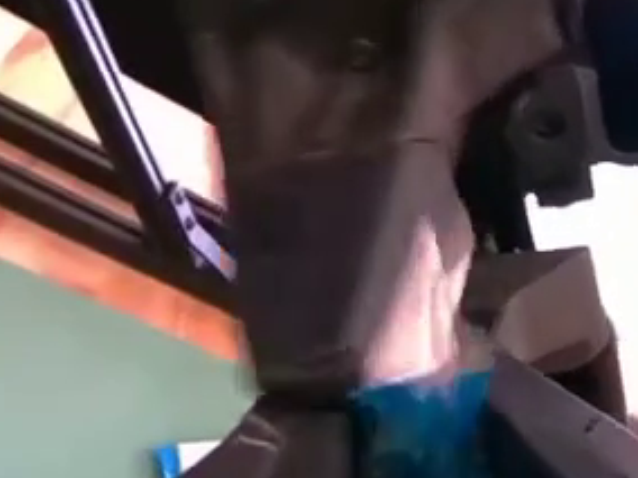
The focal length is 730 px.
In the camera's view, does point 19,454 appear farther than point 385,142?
Yes

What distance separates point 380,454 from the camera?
0.079m

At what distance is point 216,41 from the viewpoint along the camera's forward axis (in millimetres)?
118

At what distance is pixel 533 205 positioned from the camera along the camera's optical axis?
0.156 meters

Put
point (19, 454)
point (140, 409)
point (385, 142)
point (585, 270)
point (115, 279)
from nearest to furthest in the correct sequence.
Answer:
point (385, 142) → point (585, 270) → point (19, 454) → point (140, 409) → point (115, 279)

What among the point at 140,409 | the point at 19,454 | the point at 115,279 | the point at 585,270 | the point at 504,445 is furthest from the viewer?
the point at 115,279

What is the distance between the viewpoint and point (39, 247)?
45.0cm

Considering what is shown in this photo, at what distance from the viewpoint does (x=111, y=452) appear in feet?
1.274

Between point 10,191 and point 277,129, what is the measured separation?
391 millimetres

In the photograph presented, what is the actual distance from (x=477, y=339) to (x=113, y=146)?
14.38 inches

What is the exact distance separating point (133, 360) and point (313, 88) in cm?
35.2

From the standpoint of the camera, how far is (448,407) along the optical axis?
0.267 feet

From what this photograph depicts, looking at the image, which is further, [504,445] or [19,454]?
[19,454]

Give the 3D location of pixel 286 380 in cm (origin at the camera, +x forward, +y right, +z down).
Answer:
(8.1, -0.4, 1.6)

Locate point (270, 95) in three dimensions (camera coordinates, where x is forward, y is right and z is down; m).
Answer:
(0.112, -0.007, -0.022)

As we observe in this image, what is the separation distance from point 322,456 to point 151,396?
0.375 meters

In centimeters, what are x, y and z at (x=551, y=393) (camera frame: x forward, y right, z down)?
(8.0, 2.6, 1.7)

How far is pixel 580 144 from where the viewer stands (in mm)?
151

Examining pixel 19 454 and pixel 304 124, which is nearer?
pixel 304 124

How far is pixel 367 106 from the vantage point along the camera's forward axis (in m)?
0.107

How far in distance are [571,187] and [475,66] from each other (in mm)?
51

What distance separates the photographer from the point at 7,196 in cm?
45.4

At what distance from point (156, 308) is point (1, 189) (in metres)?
0.118
